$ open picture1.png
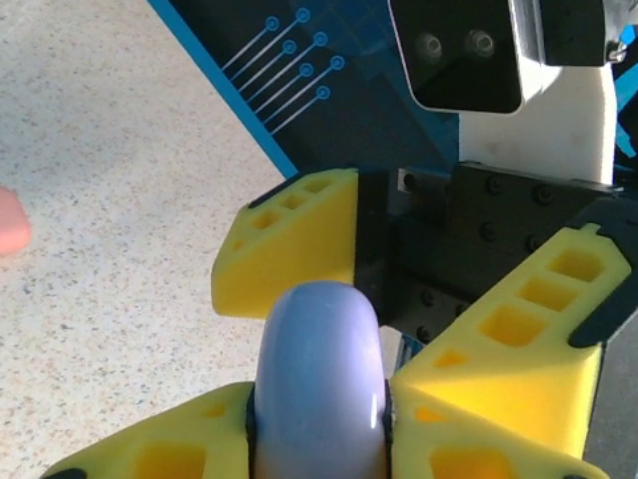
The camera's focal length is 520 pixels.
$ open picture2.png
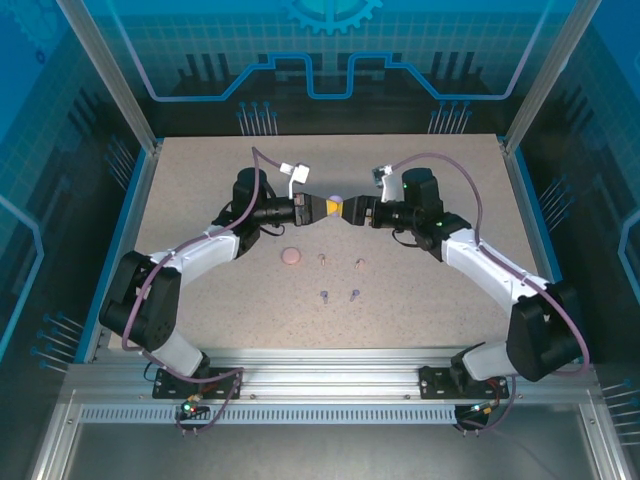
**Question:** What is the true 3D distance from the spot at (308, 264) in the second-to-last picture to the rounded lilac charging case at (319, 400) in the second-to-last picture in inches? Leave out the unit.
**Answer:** 4.0

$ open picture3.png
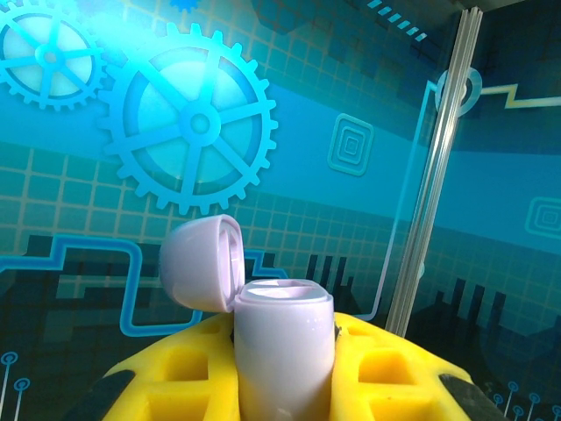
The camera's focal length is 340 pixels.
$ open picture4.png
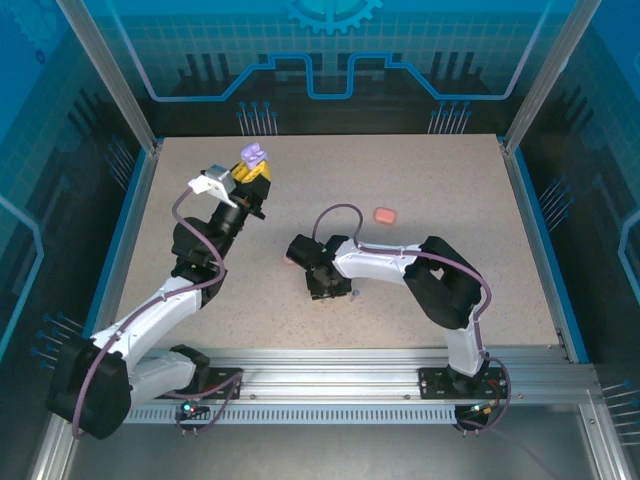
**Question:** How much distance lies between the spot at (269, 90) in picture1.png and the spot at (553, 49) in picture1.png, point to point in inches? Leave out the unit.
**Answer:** 23.4

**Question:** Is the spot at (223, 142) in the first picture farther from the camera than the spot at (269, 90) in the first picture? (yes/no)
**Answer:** no

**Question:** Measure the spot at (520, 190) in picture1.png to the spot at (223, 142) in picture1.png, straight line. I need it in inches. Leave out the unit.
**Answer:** 18.8

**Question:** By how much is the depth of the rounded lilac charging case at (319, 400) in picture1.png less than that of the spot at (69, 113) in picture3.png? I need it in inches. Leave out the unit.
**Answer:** 14.6

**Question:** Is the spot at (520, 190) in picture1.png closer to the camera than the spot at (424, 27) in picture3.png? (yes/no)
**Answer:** yes

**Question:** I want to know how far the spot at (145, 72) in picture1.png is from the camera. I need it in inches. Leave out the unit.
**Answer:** 21.2

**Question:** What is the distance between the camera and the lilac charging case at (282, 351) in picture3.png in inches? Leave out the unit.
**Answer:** 2.6

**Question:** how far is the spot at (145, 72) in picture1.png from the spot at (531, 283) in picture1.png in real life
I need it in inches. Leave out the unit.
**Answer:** 20.5

